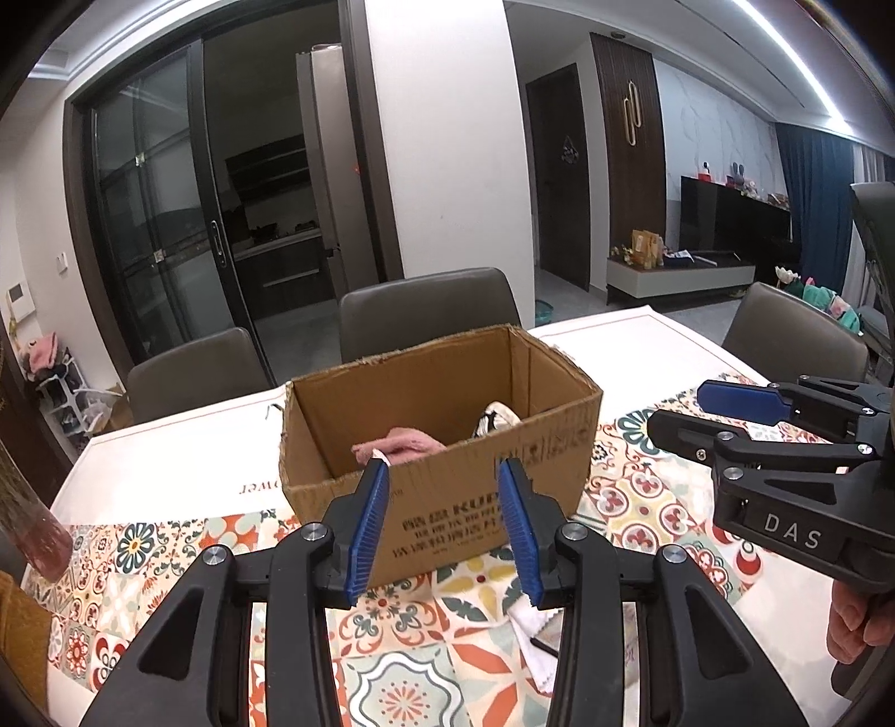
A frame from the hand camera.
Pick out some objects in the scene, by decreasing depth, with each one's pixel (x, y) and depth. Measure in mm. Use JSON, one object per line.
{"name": "brown cardboard box", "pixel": [647, 247], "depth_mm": 2058}
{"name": "gray refrigerator", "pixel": [334, 170], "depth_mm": 1252}
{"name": "gray leather chair", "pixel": [389, 316], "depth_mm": 676}
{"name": "gray leather chair", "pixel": [226, 365], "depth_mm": 601}
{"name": "pink cloth", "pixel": [400, 445], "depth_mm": 318}
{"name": "brown cardboard box", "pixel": [443, 509], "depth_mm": 231}
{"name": "white cloth", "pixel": [527, 621], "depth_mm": 220}

